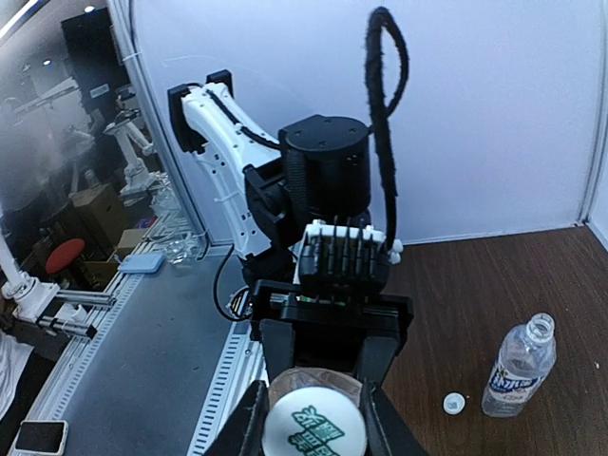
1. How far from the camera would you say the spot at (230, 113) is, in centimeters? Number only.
34.6
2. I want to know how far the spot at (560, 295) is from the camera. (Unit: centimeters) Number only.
46.7
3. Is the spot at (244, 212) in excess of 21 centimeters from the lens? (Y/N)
Y.
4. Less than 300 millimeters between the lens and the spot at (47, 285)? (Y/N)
N.
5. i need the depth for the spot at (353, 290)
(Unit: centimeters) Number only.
17.3
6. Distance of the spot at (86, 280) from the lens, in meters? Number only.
1.836
